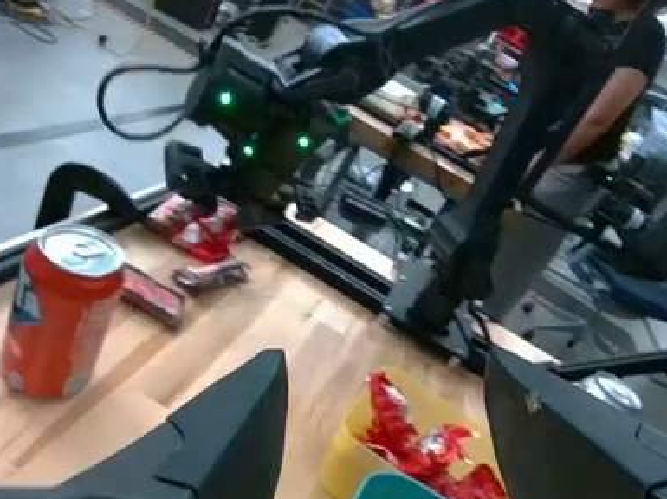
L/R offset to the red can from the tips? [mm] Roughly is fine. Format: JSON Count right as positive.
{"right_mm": -184}
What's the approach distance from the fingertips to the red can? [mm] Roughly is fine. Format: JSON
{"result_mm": 240}
